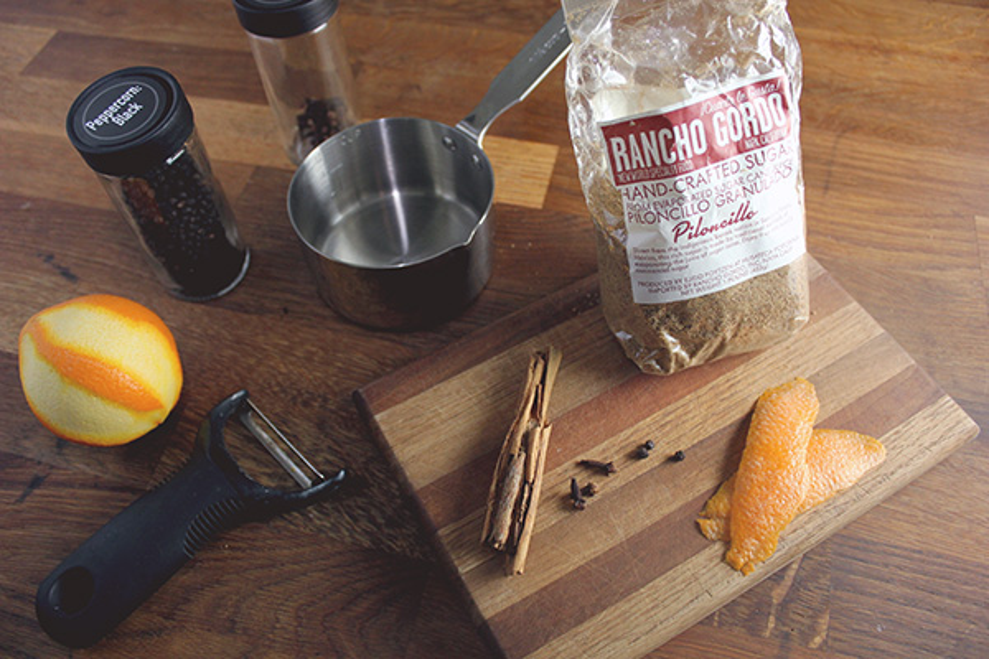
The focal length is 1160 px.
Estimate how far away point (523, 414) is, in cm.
46.6
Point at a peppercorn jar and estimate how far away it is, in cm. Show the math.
Position in the image: (160, 180)
Endpoints: (106, 76), (221, 294)
Size in the image = √((221 − 106)² + (294 − 76)²) = 246 px
Physical size ≈ 10.3 cm
Distance = focal length × physical size ÷ size in the image = 1160 × 10.3 ÷ 246 = 48.6 cm
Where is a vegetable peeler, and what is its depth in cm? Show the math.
Position in the image: (173, 526)
Endpoints: (42, 625), (285, 437)
Size in the image = √((285 − 42)² + (625 − 437)²) = 307 px
Physical size ≈ 11.8 cm
Distance = focal length × physical size ÷ size in the image = 1160 × 11.8 ÷ 307 = 44.6 cm
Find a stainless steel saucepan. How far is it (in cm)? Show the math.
Position in the image: (411, 203)
Endpoints: (332, 305), (562, 15)
Size in the image = √((562 − 332)² + (305 − 15)²) = 370 px
Physical size ≈ 17.4 cm
Distance = focal length × physical size ÷ size in the image = 1160 × 17.4 ÷ 370 = 54.6 cm
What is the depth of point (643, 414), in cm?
47.8
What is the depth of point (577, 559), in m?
0.444
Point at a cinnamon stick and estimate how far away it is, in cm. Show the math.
Position in the image: (521, 465)
Endpoints: (508, 570), (548, 348)
Size in the image = √((548 − 508)² + (570 − 348)²) = 226 px
Physical size ≈ 8.8 cm
Distance = focal length × physical size ÷ size in the image = 1160 × 8.8 ÷ 226 = 45.2 cm
